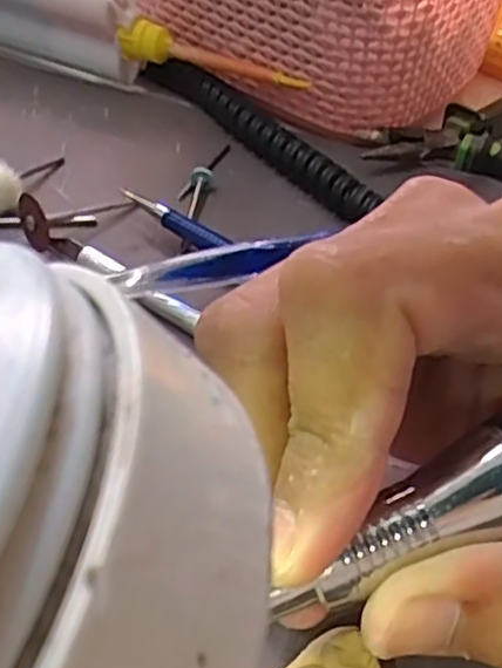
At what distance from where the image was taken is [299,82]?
0.325 m

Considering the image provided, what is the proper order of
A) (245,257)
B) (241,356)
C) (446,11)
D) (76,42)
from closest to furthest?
1. (241,356)
2. (245,257)
3. (446,11)
4. (76,42)

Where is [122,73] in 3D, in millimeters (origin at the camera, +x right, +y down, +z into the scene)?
(-55, -113, 359)

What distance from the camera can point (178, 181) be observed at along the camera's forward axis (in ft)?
1.026

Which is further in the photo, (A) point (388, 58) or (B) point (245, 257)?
(A) point (388, 58)

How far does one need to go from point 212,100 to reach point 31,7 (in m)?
0.088

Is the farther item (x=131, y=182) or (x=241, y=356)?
(x=131, y=182)

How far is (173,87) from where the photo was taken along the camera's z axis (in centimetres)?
36.5

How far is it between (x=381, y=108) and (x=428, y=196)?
188mm

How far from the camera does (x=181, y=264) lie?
0.251 m

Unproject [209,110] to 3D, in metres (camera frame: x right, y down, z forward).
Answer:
(-0.017, -0.095, 0.348)

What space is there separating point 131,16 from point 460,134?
0.472 feet

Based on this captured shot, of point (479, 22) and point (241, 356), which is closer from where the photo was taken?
point (241, 356)

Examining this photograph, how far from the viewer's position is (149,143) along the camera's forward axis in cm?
33.5

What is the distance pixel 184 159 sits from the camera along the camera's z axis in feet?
1.061

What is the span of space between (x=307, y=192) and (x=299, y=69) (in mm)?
52

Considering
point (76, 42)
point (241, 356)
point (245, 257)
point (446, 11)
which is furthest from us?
point (76, 42)

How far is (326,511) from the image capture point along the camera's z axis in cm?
10.5

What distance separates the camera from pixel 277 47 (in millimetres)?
323

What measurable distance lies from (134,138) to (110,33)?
0.148ft

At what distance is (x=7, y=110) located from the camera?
350mm

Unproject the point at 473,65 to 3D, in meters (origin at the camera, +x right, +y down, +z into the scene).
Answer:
(0.098, -0.117, 0.347)

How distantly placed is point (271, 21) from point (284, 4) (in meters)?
0.011
